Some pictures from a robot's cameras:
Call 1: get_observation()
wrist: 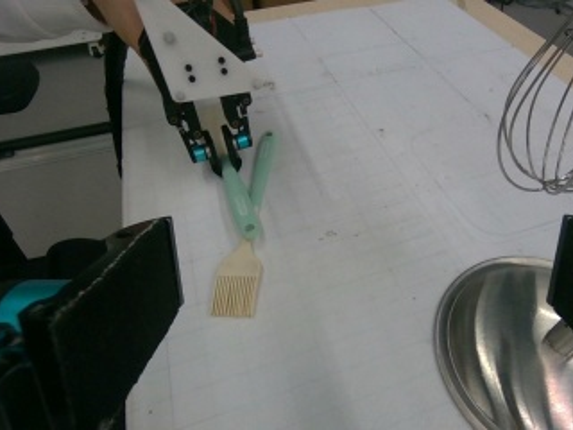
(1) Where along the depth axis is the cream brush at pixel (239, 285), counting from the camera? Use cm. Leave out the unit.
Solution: 28.6
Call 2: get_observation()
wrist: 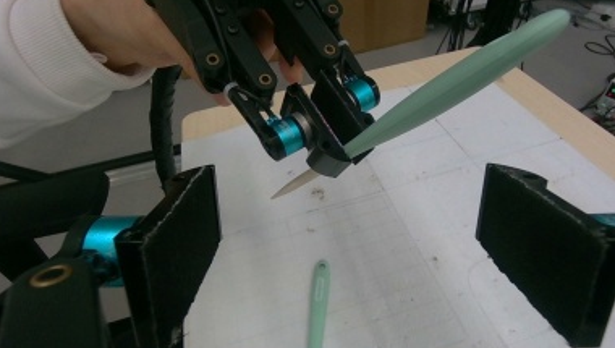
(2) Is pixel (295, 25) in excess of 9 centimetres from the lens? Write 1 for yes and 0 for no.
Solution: 1
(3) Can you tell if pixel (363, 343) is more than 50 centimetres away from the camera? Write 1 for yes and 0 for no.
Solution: 0
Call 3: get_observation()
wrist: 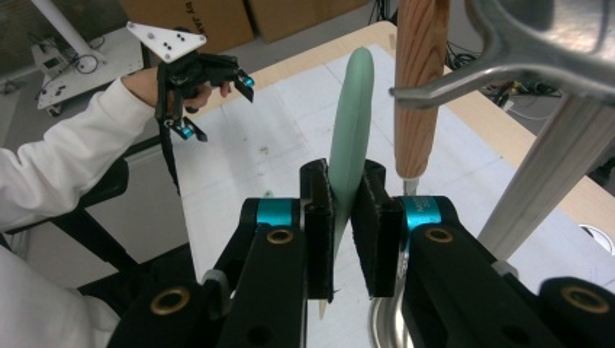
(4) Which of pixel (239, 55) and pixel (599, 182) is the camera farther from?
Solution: pixel (239, 55)
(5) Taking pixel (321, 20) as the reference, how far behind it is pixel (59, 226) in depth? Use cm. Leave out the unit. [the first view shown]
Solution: 64.3
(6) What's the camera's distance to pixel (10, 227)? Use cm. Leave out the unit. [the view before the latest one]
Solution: 42.1
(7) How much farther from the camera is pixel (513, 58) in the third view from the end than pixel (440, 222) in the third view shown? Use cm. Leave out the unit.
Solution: 39.5
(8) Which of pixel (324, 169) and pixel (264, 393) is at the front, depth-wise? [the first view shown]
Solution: pixel (264, 393)
